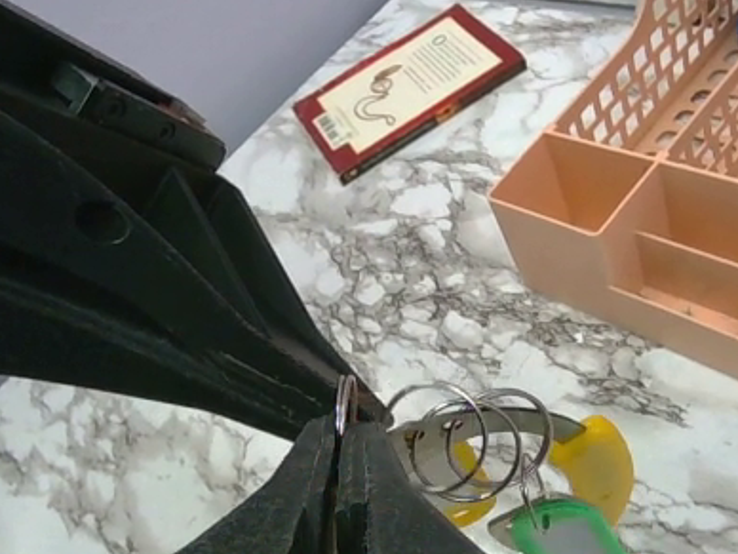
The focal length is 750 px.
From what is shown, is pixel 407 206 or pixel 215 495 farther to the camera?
pixel 407 206

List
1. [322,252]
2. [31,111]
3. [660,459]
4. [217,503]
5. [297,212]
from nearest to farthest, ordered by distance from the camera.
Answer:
[31,111] → [660,459] → [217,503] → [322,252] → [297,212]

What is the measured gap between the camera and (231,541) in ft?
0.275

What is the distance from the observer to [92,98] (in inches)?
6.21

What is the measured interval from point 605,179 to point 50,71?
384 mm

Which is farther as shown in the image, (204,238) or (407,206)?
(407,206)

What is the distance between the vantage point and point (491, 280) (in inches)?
21.45

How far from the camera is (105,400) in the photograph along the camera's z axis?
63.8cm

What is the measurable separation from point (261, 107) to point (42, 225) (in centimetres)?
75.6

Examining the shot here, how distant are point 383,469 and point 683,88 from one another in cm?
55.3

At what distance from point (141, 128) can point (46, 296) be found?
0.049 m

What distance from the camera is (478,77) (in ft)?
2.261

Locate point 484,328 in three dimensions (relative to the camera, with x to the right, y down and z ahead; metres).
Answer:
(0.080, 0.036, 0.521)

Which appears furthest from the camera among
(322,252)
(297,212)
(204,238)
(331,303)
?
(297,212)

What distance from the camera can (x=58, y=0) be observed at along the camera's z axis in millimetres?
695

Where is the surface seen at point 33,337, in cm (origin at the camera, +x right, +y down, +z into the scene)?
(-6.3, 1.2, 14.0)

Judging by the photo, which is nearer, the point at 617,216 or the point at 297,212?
the point at 617,216

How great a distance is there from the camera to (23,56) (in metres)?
0.159

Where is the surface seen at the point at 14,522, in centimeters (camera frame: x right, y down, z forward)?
(-28.7, 19.8, 59.1)

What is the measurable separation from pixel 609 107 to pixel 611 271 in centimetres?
14.3

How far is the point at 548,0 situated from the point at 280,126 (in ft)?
0.970

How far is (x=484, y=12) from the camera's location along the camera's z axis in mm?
781

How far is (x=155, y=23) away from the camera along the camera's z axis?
75.9cm
